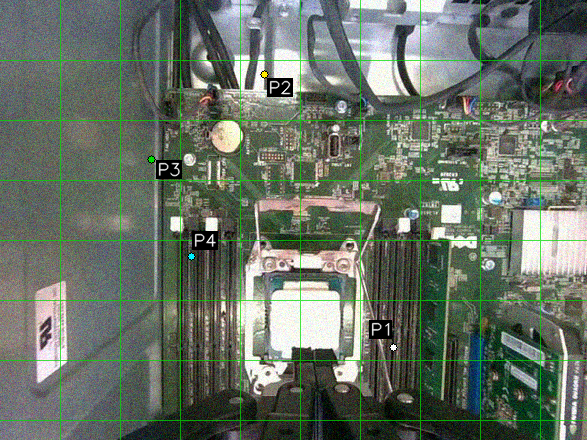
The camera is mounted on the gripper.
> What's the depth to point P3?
0.217 m
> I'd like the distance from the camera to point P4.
0.231 m
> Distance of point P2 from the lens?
0.244 m
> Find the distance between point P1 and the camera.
0.240 m
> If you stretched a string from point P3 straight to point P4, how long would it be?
0.064 m
